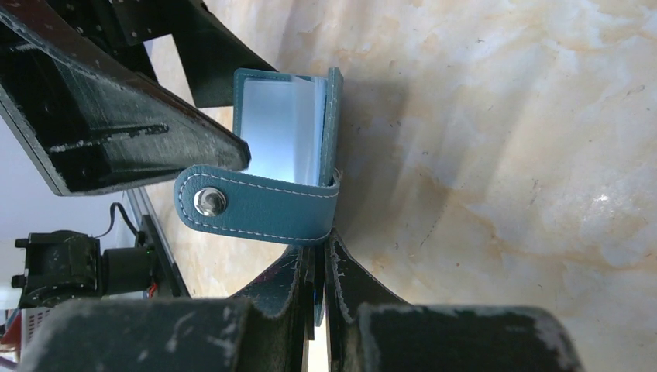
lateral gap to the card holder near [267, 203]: 1.6 centimeters left
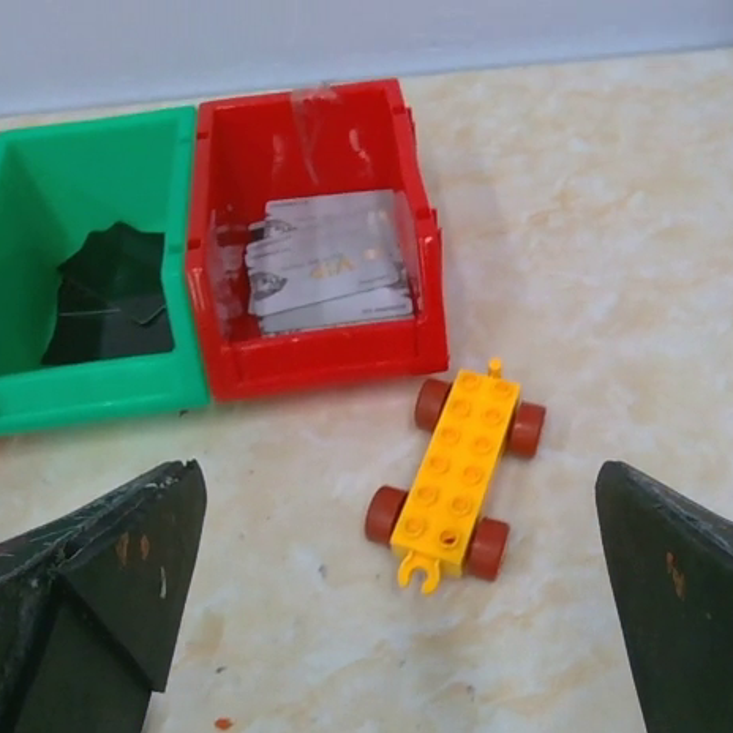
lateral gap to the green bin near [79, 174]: 19.9 centimeters left
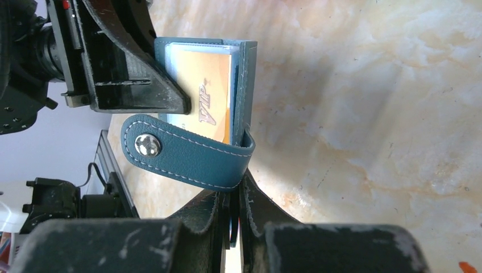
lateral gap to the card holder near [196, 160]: 1.3 centimeters left
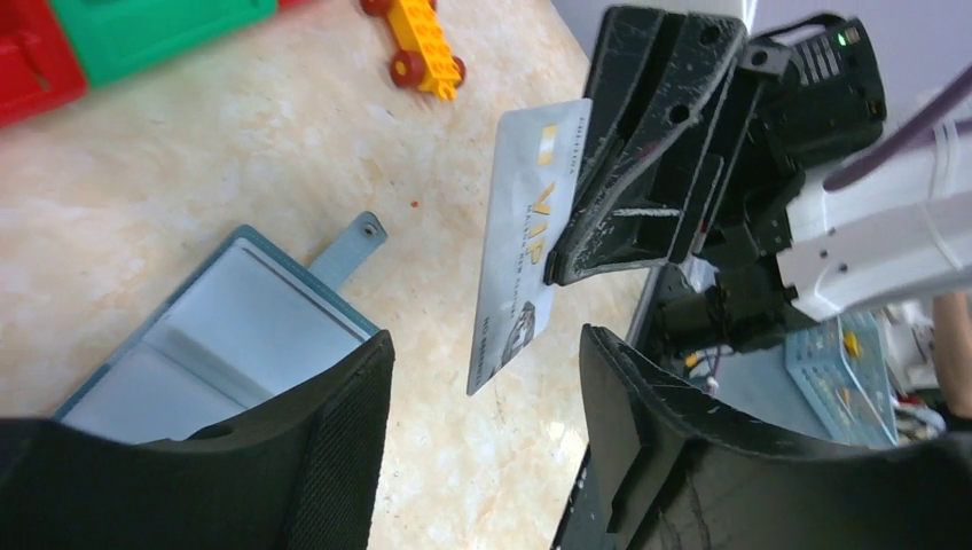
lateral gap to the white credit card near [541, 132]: 1.3 centimeters right
